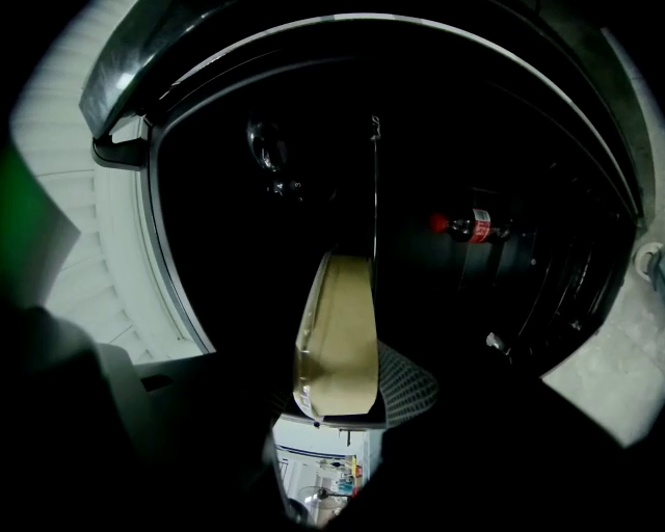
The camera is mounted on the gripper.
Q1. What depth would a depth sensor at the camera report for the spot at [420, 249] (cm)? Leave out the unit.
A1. 34.2

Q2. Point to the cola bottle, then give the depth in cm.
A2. [470, 225], 19.3 centimeters

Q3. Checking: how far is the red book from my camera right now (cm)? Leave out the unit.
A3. Not visible.

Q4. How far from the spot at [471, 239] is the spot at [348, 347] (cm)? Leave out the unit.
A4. 25.0

